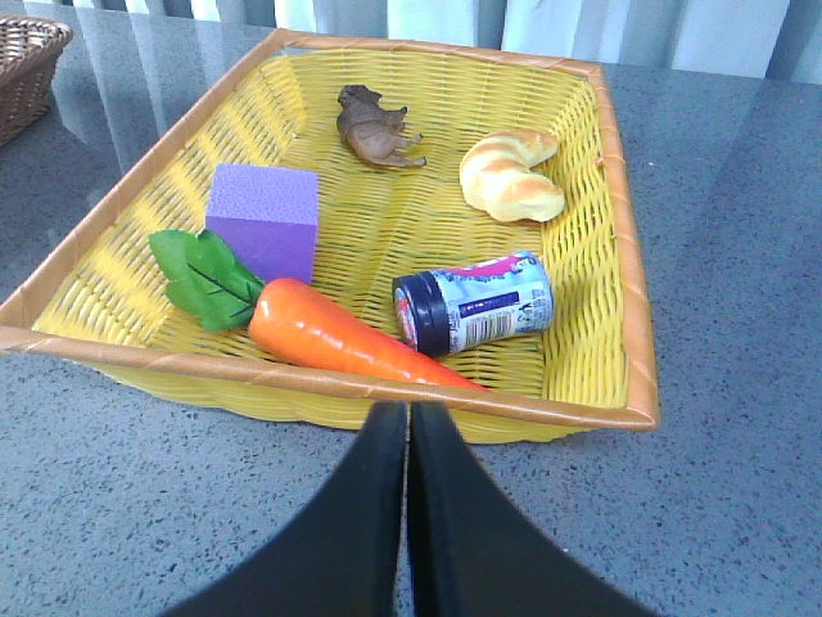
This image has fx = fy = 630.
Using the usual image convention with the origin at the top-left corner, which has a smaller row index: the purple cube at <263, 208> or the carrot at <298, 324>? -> the purple cube
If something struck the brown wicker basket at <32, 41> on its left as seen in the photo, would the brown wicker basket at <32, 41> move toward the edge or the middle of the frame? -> the middle
